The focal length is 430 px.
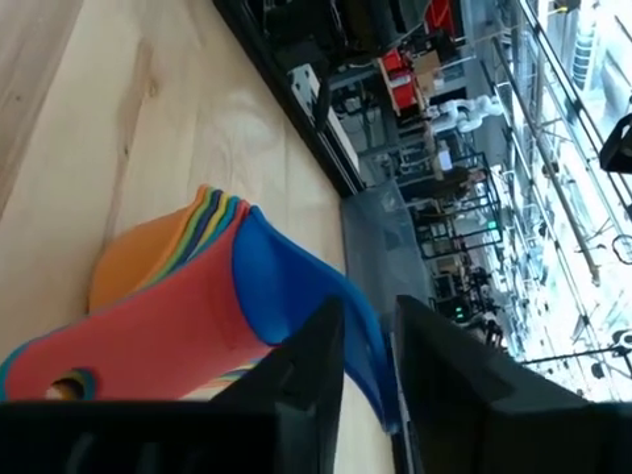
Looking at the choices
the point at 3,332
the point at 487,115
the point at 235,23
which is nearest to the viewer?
the point at 3,332

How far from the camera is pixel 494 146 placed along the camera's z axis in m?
4.276

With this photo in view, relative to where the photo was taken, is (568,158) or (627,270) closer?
(627,270)

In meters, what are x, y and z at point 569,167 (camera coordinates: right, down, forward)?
(2.397, -0.651, 3.967)

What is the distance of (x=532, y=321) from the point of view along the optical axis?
4026 millimetres

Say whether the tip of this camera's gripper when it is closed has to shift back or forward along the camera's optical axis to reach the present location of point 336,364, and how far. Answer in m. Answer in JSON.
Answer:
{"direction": "back", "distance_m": 0.031}

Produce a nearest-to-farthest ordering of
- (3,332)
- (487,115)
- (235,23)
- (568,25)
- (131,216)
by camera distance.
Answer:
(3,332) → (131,216) → (235,23) → (487,115) → (568,25)

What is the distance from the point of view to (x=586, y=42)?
3.887m

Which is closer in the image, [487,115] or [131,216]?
[131,216]

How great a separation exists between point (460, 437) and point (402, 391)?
0.105ft

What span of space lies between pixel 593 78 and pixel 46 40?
479.3cm

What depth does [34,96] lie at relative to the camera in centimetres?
17.9

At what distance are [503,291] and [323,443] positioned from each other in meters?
4.553

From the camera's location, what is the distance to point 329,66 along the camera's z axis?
1.455 feet

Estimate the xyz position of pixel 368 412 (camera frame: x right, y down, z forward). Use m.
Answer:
(0.061, 0.205, 0.494)

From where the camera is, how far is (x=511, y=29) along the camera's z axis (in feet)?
13.625

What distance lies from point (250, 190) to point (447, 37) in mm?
4069

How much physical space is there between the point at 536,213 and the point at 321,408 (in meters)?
4.562

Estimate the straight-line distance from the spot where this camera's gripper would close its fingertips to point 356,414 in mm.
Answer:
386

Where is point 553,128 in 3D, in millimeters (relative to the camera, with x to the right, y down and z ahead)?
(2286, -1042, 4042)

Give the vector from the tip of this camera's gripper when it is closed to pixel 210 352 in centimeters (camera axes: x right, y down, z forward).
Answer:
(-4.6, 1.6, 2.4)

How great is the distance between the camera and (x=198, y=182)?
0.917 feet

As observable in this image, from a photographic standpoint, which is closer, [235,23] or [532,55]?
[235,23]

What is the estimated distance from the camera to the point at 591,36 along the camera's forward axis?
386.4 centimetres

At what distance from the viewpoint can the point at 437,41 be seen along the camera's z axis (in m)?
3.820

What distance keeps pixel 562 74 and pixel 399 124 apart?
5.738 feet

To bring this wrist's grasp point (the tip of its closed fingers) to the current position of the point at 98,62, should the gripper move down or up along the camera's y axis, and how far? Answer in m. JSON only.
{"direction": "up", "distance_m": 0.109}
